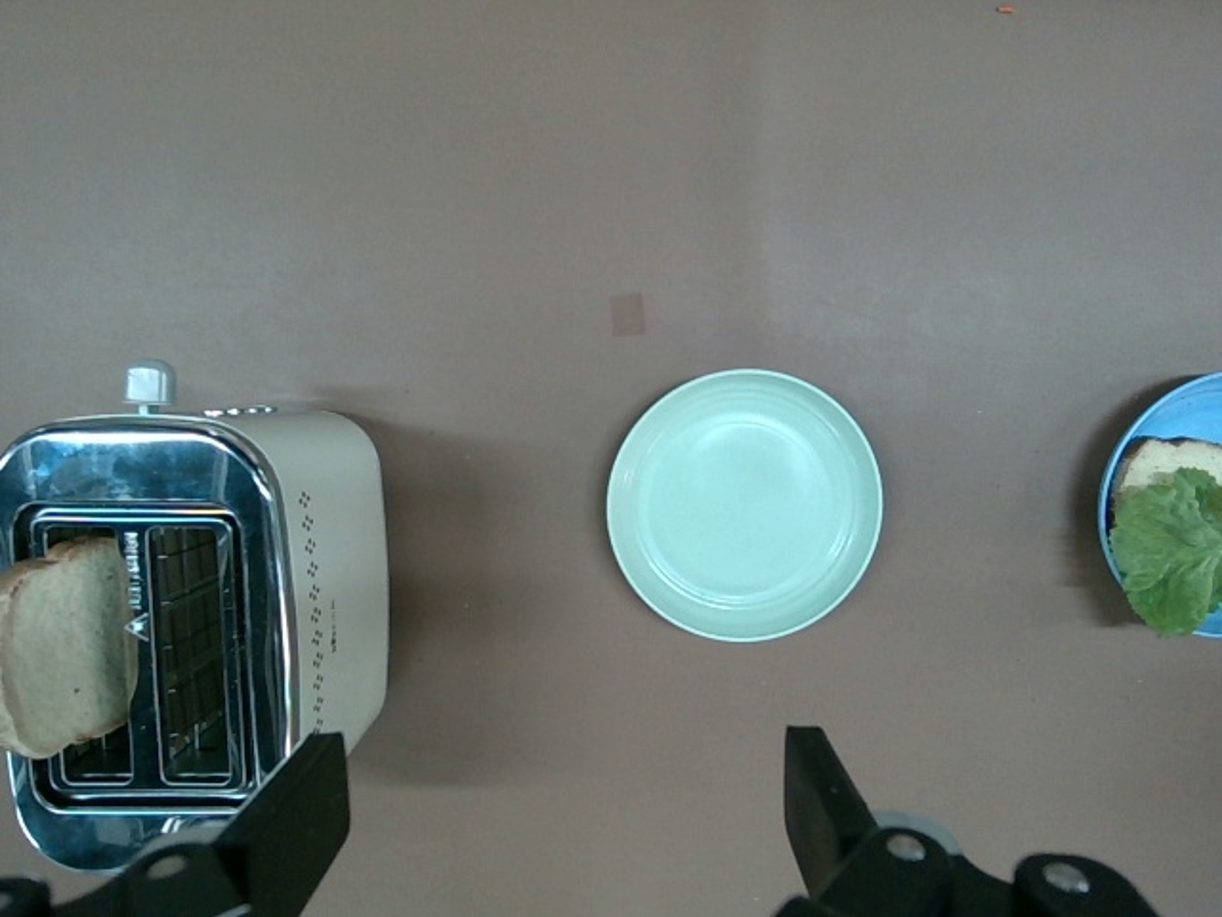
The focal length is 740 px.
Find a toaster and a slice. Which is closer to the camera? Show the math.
Toaster: at (327, 553), depth ≈ 43.3 cm
Slice: at (67, 639), depth ≈ 36.9 cm
Comparison: 36.9 < 43.3
Closer to the camera: slice
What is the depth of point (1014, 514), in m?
0.561
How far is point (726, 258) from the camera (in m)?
0.539
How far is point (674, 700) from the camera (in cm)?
57.4
